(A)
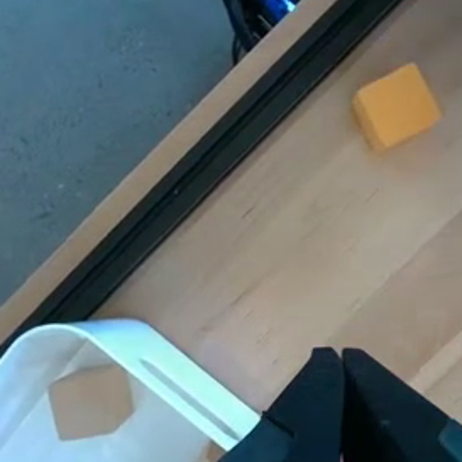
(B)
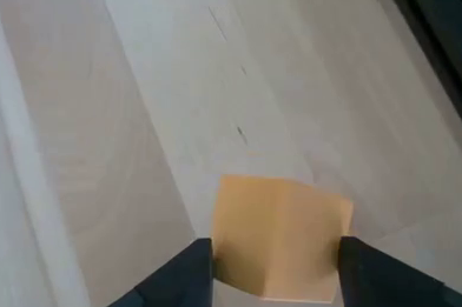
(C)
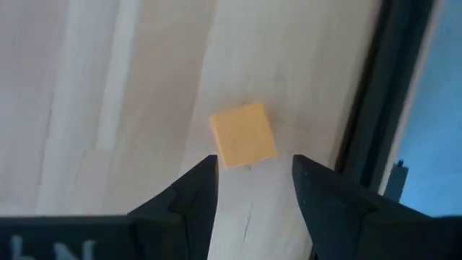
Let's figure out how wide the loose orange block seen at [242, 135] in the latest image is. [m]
0.030
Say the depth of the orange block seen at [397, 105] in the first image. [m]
0.261
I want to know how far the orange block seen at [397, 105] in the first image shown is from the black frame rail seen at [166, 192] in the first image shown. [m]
0.122
